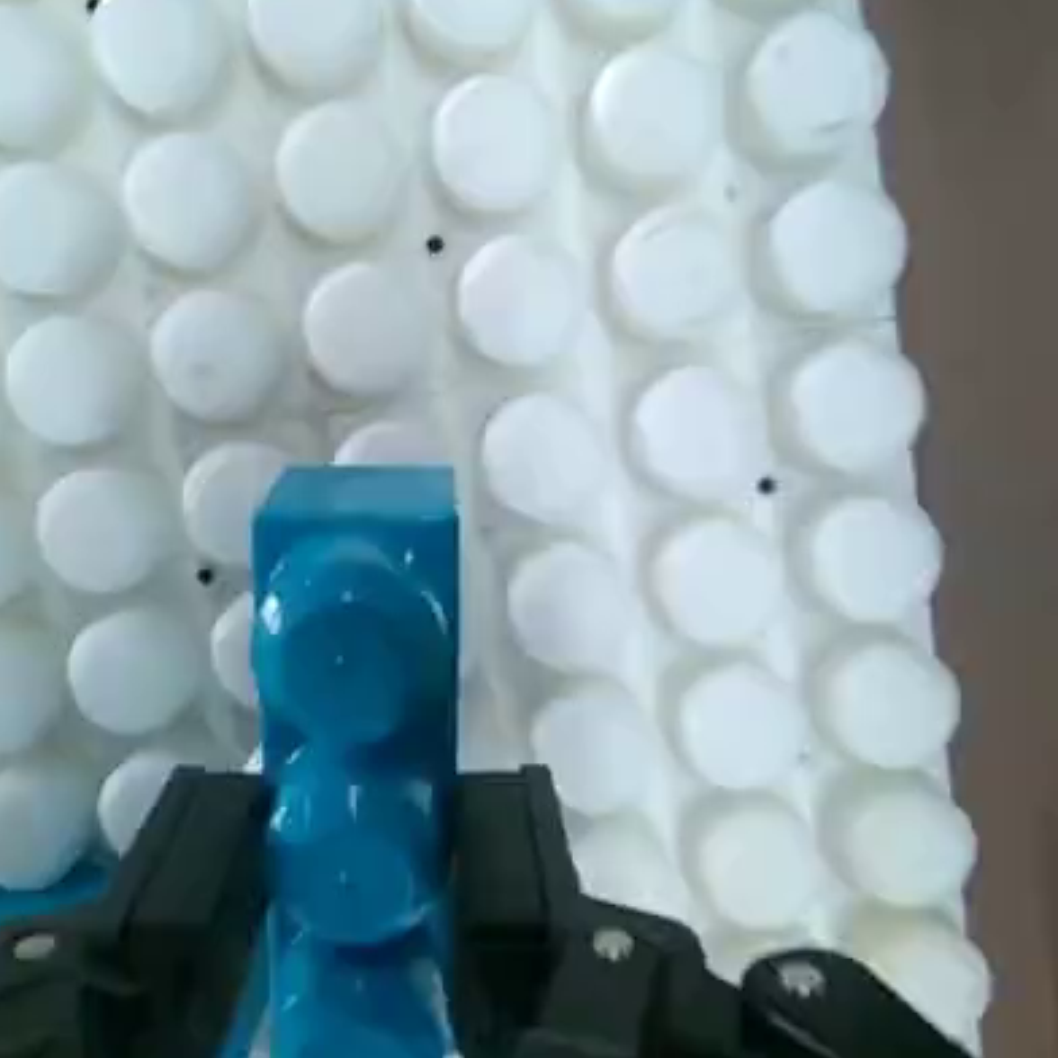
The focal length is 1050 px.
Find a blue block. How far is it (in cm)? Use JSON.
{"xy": [341, 929], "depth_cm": 12.8}
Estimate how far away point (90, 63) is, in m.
0.213
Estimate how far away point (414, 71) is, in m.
0.211
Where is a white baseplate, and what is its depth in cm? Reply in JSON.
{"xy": [125, 174], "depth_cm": 21.5}
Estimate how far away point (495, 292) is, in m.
0.209
